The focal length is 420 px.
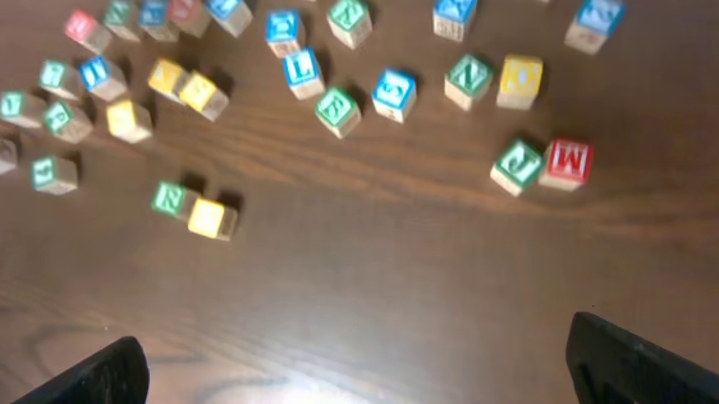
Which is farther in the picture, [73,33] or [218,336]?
[73,33]

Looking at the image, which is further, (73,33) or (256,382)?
(73,33)

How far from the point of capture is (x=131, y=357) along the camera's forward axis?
87 mm

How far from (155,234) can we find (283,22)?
0.823ft

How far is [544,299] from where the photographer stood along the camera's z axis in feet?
1.14

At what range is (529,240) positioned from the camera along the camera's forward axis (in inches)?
14.10

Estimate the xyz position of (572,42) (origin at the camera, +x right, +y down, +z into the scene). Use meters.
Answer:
(0.189, -0.142, 0.377)

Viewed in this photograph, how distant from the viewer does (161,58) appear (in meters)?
0.46

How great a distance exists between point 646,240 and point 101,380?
388 millimetres

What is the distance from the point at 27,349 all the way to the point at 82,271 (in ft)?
0.34

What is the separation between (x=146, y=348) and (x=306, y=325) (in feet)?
0.55

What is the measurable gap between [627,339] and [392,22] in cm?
39.5

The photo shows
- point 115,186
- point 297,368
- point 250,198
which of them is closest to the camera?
point 297,368

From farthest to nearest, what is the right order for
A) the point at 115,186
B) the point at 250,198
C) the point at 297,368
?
the point at 115,186 > the point at 250,198 > the point at 297,368

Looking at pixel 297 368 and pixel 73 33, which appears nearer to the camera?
pixel 297 368

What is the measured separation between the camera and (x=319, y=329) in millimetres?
375

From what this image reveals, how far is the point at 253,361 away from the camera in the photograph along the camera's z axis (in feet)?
1.25

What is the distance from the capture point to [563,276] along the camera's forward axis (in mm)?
348

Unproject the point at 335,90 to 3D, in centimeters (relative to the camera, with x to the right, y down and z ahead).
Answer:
(-2.2, -10.3, 38.2)

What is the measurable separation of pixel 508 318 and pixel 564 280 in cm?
5.6

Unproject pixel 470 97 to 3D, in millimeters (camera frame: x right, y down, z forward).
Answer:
(94, -89, 361)

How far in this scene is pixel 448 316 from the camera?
358mm

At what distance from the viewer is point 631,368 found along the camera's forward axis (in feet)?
0.25
